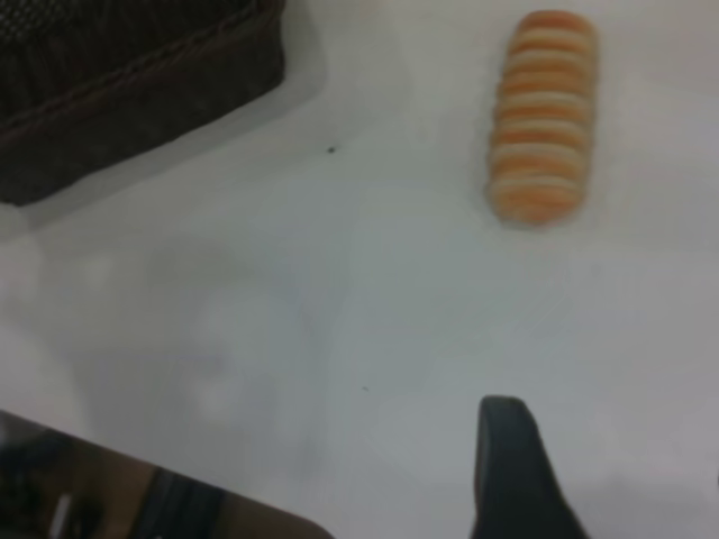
What's the length of the vector from the surface at (258, 250) to the surface at (218, 227)? Give it in centimeters. Answer in JSON. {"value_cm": 3.8}
For the bread at (542, 117) and the surface at (120, 496), which is farther from the camera? Answer in JSON. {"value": "surface at (120, 496)"}
what depth is the surface at (87, 281) at
Give it in centimeters. Answer in JSON. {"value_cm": 50.5}
Please tell me the depth of the surface at (261, 372) as seen from the camera. Give it in centimeters. Answer in JSON. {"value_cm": 45.7}
